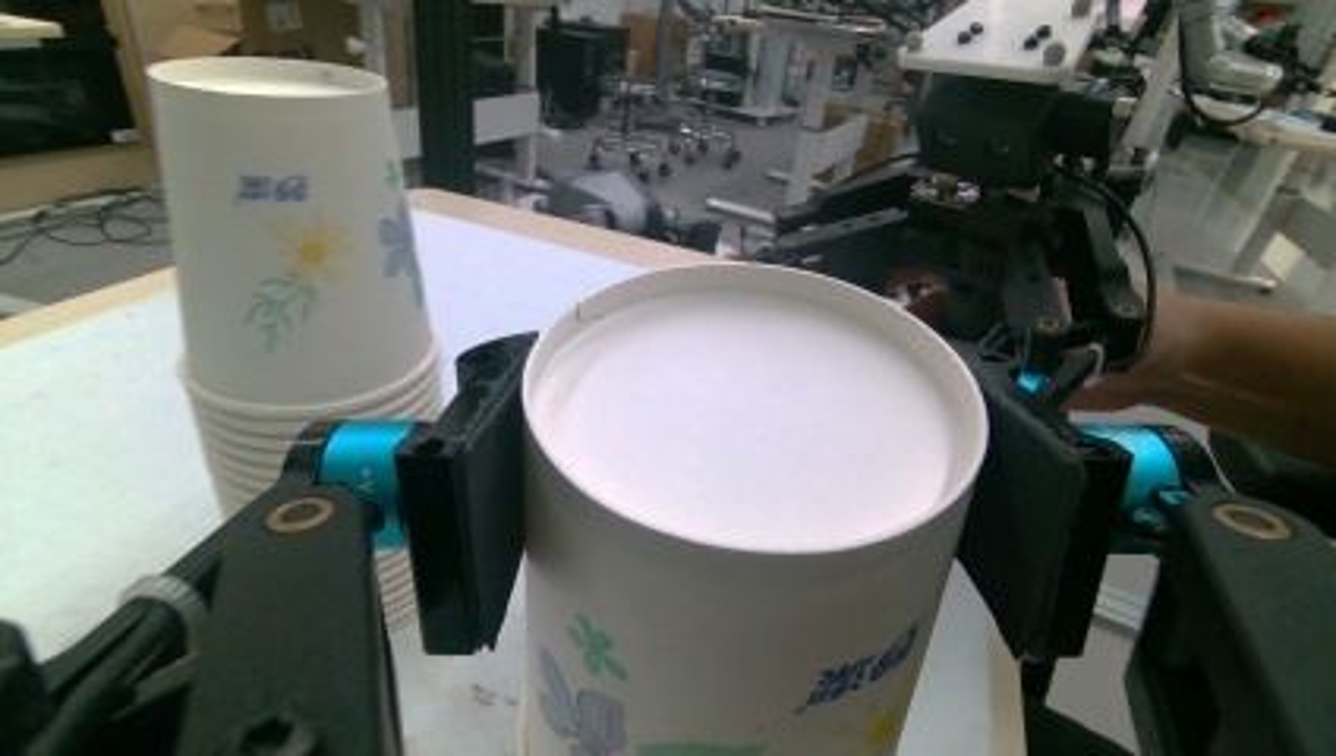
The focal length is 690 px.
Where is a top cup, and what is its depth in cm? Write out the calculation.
Location: (297, 278)
Edge pixels: (269, 61), (315, 401)
Size in pixels = √((315 − 269)² + (401 − 61)²) = 343 px
Physical size ≈ 9.1 cm
Depth = focal length × physical size / size in pixels = 690 × 9.1 / 343 = 18.3 cm
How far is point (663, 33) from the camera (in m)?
4.153
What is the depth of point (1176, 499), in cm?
7.7
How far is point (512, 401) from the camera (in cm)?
8.6
